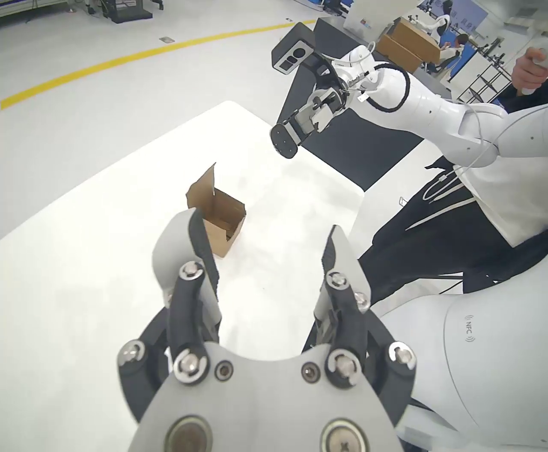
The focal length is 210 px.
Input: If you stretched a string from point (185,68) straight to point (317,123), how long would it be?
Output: About 2246 mm.
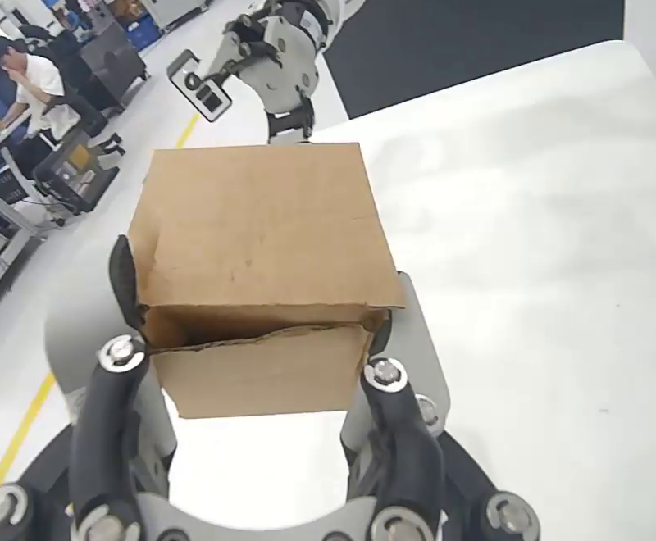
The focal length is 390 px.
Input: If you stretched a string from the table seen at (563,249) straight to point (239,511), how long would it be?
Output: About 409 mm.
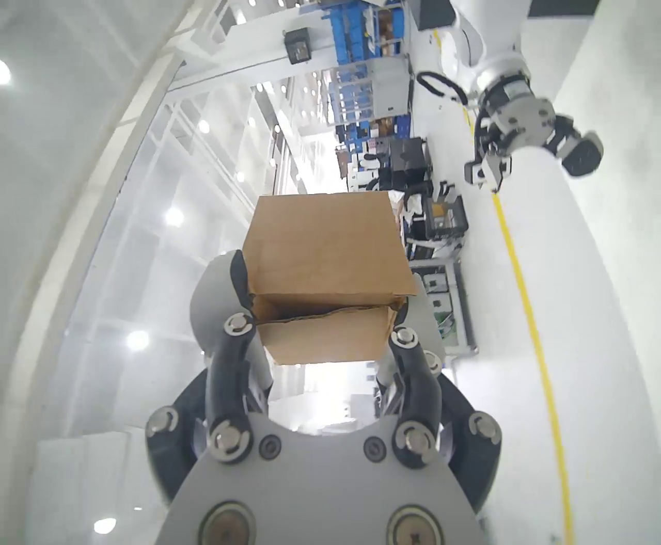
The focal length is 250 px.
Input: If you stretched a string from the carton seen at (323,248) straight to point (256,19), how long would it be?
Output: About 8106 mm.
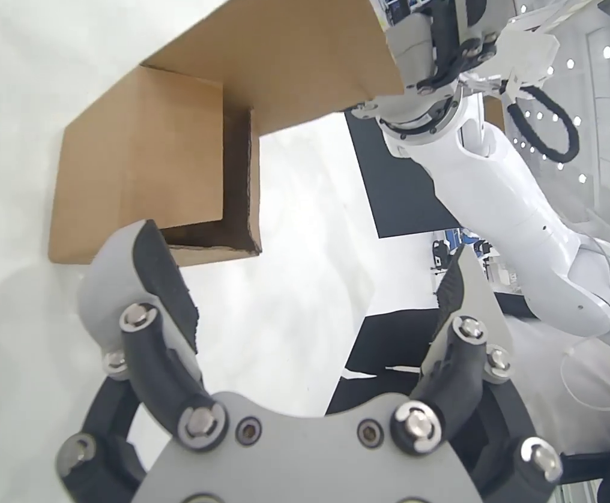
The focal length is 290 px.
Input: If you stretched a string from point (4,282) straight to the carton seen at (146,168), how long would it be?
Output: About 96 mm.
